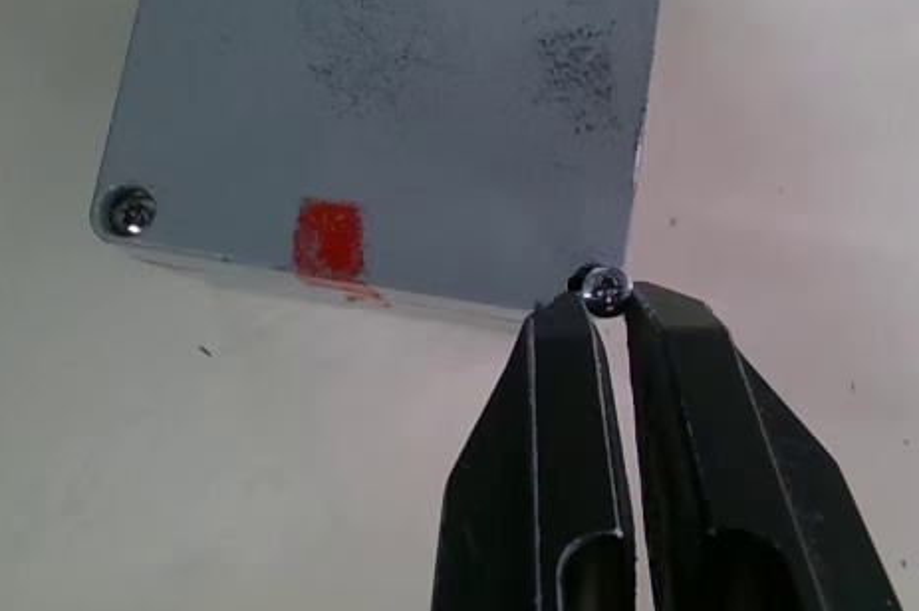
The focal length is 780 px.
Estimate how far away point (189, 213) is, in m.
0.11
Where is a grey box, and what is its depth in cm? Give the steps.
Position in the image: (388, 74)
Edges: (139, 12), (641, 123)
Span in pixels = sqrt((641 - 139)**2 + (123 - 12)**2) = 514 px
True span ~ 7.8 cm
Distance = focal length * true span / span in pixels = 780 * 7.8 / 514 = 11.8 cm
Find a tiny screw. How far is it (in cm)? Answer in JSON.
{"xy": [604, 288], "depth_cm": 10.8}
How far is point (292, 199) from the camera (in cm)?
11.4
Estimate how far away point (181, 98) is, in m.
0.11
